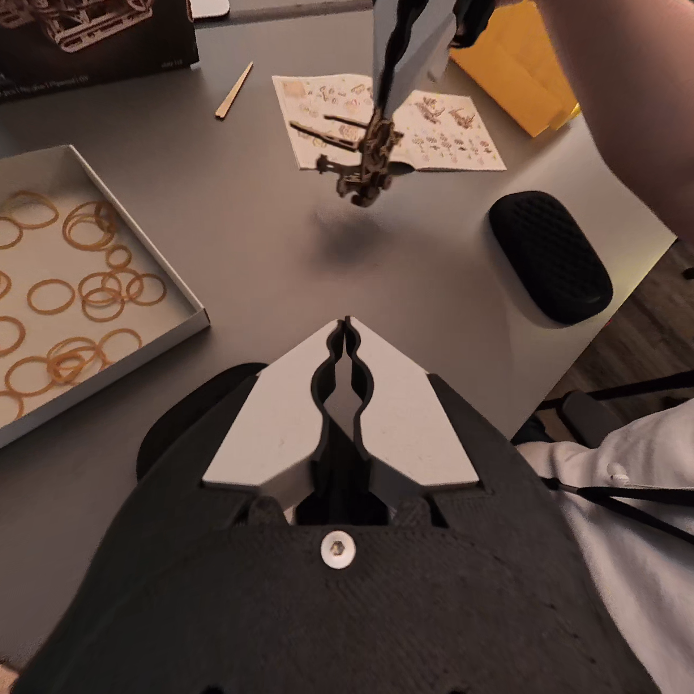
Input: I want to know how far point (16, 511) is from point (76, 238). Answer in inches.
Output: 7.8 in
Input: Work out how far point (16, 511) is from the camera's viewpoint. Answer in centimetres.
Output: 17.7 cm
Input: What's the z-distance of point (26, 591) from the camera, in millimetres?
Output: 168 mm
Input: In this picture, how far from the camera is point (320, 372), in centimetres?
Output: 9.8 cm
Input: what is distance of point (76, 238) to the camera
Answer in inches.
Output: 9.2 in
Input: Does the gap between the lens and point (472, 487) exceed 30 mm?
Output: yes
